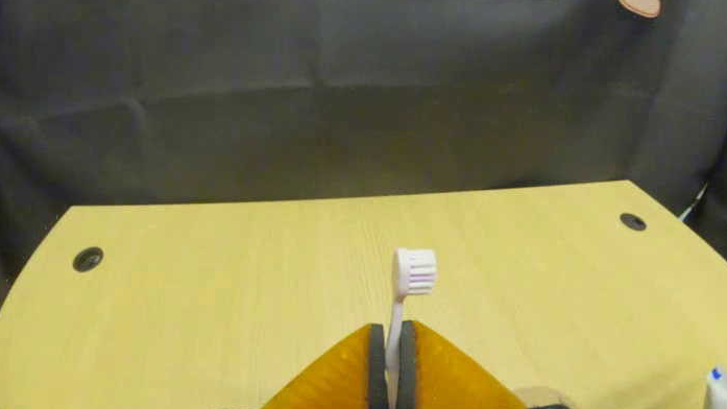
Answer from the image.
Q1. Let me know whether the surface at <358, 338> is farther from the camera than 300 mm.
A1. Nope.

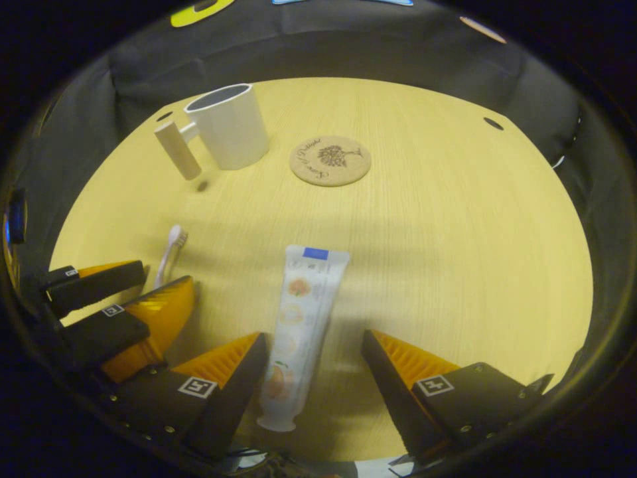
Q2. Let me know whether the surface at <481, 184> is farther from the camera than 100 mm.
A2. Yep.

